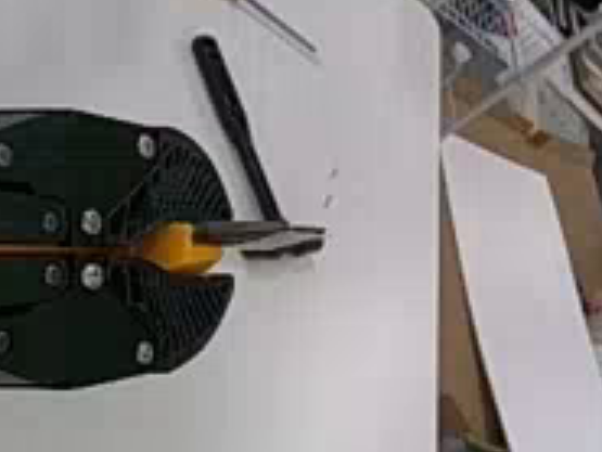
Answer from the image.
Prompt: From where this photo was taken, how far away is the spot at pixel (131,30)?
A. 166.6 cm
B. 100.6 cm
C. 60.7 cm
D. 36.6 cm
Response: C.

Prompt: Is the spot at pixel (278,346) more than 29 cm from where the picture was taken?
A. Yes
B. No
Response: A.

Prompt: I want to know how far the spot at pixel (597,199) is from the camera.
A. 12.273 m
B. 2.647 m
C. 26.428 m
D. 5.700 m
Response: B.

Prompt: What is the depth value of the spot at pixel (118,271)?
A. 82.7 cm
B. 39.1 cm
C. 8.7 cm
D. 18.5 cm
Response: D.

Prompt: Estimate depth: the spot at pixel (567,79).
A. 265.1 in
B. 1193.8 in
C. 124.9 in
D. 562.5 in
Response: C.

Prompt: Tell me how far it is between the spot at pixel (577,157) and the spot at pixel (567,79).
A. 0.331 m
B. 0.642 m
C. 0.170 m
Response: B.

